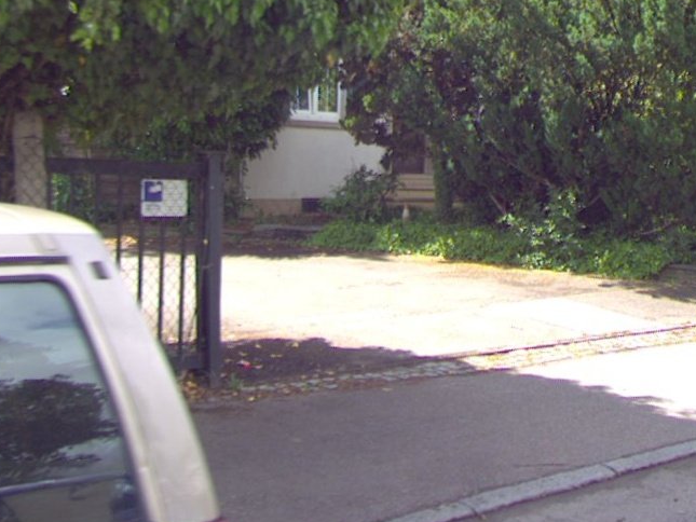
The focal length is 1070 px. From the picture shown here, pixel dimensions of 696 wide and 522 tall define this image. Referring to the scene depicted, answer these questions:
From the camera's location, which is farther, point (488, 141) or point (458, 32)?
point (488, 141)

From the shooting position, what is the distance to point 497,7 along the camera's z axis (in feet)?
41.7

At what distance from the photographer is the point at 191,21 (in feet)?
17.4

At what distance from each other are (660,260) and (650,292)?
1455mm

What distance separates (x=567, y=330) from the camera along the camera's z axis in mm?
9103

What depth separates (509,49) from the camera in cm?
1255

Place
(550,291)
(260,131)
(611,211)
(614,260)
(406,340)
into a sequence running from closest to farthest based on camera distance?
(406,340), (550,291), (614,260), (611,211), (260,131)

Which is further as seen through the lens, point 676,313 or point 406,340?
point 676,313

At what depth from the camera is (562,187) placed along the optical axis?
520 inches

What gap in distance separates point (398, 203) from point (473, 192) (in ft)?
5.19

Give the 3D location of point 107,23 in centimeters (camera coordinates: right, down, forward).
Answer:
(-119, -114, 533)

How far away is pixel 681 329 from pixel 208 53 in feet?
18.2

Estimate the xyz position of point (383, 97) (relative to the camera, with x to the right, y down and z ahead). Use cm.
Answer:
(49, -207, 1402)

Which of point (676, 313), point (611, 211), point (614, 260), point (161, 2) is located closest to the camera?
point (161, 2)

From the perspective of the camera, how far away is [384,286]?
35.8 ft

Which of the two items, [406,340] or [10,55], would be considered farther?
[406,340]

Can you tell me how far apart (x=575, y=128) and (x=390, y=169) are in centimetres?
631

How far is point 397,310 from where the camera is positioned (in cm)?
956

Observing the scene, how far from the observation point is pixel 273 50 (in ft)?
18.6

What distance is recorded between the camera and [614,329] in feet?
30.5

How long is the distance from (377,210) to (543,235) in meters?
3.03

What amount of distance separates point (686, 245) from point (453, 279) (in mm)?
3073

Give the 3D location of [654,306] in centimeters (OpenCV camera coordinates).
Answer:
(300, 43, 1038)
